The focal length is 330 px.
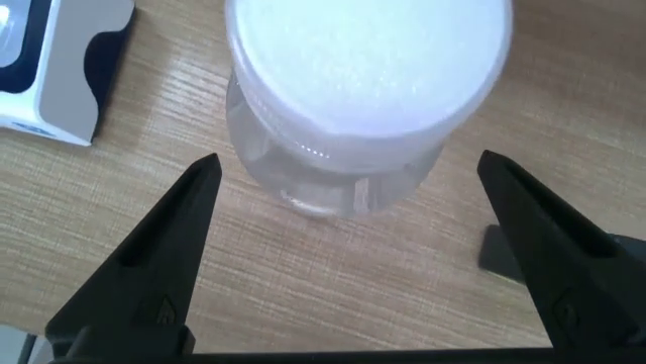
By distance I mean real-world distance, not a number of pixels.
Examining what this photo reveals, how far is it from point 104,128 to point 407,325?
25.2cm

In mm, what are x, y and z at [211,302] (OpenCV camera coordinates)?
(-75, 82, 221)

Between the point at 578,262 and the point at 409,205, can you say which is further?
the point at 409,205

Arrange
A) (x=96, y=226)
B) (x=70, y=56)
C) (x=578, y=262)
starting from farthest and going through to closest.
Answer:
(x=96, y=226)
(x=70, y=56)
(x=578, y=262)

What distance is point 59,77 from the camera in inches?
7.14

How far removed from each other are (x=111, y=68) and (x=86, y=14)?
37mm

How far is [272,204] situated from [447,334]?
153mm

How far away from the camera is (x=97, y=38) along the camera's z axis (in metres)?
0.201

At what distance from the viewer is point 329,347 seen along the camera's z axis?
0.726ft

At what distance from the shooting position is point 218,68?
240 millimetres

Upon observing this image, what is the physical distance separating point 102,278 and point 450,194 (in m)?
0.221

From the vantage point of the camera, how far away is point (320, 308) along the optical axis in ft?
0.740

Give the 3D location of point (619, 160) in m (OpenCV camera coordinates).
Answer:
(0.230, -0.017, 0.253)

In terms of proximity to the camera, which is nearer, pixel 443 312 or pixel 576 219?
pixel 576 219

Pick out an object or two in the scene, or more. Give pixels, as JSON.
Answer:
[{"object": "white cap", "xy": [368, 61]}]

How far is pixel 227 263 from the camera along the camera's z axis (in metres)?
0.225

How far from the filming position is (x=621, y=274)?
0.230ft

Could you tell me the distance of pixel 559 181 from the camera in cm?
24.7
